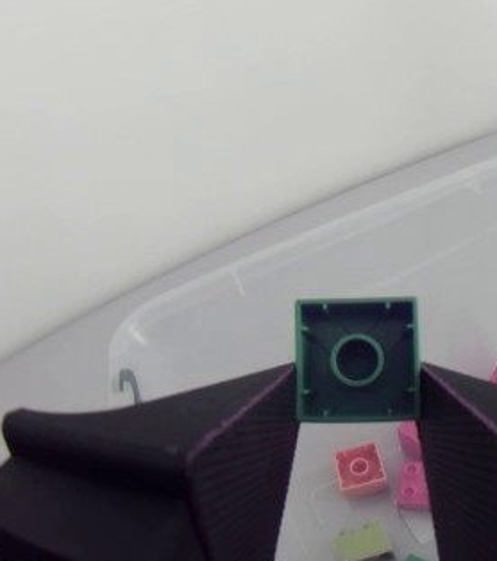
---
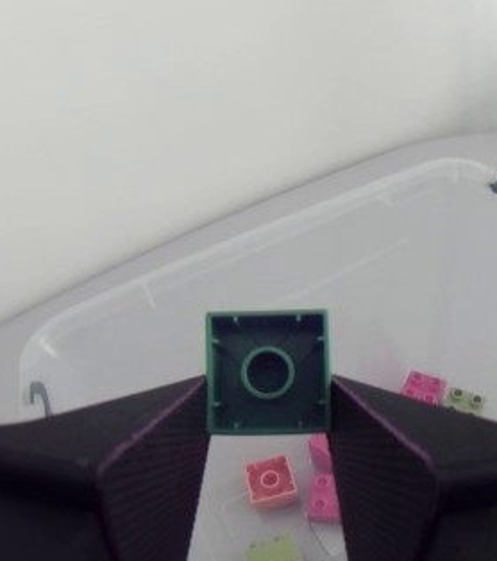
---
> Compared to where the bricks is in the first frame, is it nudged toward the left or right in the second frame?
Left.
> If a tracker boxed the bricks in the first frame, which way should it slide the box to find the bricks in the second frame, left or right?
Left.
